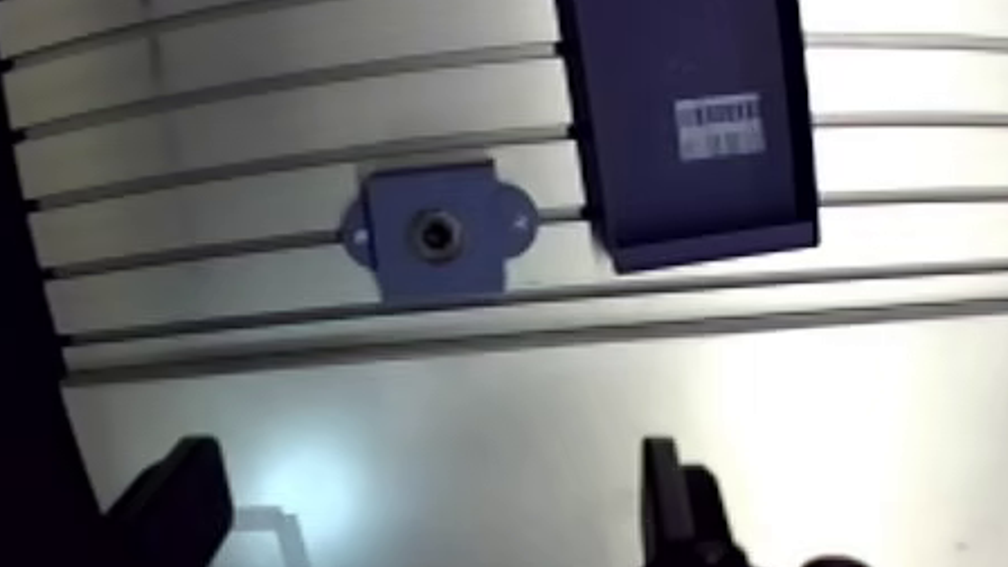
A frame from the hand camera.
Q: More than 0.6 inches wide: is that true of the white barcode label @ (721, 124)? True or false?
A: True.
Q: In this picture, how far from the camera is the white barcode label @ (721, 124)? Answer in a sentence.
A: The z-distance from the camera to the white barcode label @ (721, 124) is 19.3 inches.
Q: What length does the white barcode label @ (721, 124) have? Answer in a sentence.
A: The physical length of the white barcode label @ (721, 124) comes to roughly 2.0 inches.
